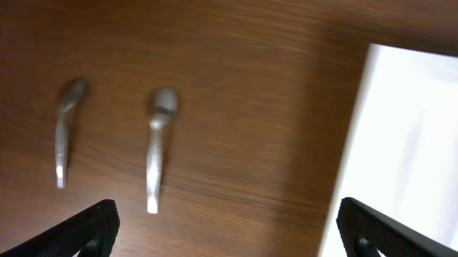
1. If you covered the right half of this photo with your hand, would most of the slim metal handle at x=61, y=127 still be visible?
yes
2. If the gripper pulled the slim metal handle sideways toward itself, which way would the slim metal handle slide, right or left, from the camera's view?
right
